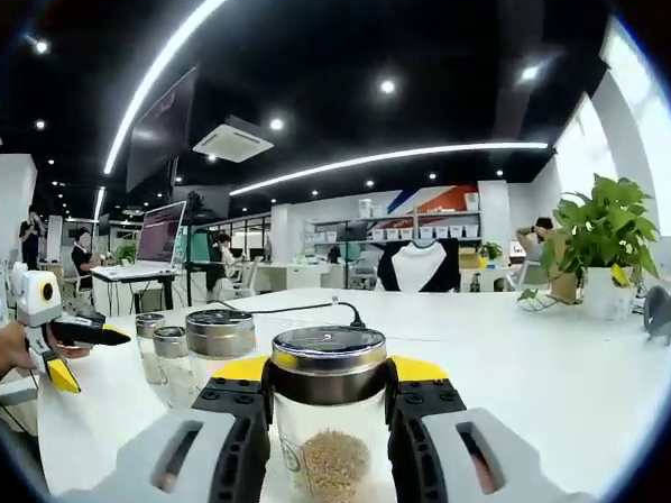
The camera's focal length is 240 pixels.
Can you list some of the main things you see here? Jars, gripper jaws, white table, potted plant, people, screens, shelves
Looking at this photo, what's the depth of pixel <420, 365>? Approximately 0.091 m.
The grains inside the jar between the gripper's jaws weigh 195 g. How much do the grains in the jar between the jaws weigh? 195 g
What depth does the camera see pixel <424, 207> at? Approximately 4.418 m.
Please determine whether the seasoning bottle @ <330, 432> is closer to the camera than pixel <423, 60>. Reply YES or NO. YES.
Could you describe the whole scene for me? A gripper with black and yellow jaws is around a clear jar with a metallic lid, above a white table where more jars stand to the left. Behind it is an open office with people, desks, screens and shelves under a dark ceiling with bright strip lights. A leafy green plant in a white pot sits on the right, and another hand-held gripper is visible on the left.
Okay, pixel <196, 257> versus pixel <378, 329>: which one's closer to the camera? Pixel <378, 329>.
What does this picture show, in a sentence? A gripper's jaws are around a lidded clear jar of brownish grains at a white table in a busy open office.
